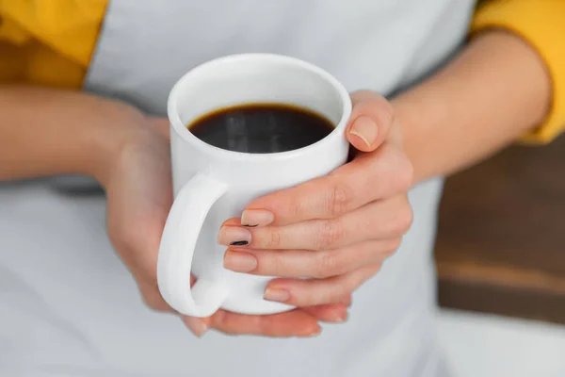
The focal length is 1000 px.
Give me the depth of the white ceramic mug seen at <236, 174>. [cm] Round it. Just the number.
44
What is the distance between the camera and the mug rim seen at <246, 155>? [cm] Round it. Just the number.
43
distance from the mug rim seen at <246, 155> to the surface at <192, 165>? [cm] Round it. Just the number.
3
What's the z-distance of the surface at <192, 165> from the camera? [cm] Round it. Just the number.
44
From where this photo was taken, how far away is the surface at <376, 252>? [cm] Round it. Just the number.
52
Guess how far the surface at <31, 48> is from the lens. [cm] Round it. Just the number.
59
Q: distance between the surface at <31, 48> and the white ceramic mug seen at <236, 174>? [cm] Round it. Just the number.
22
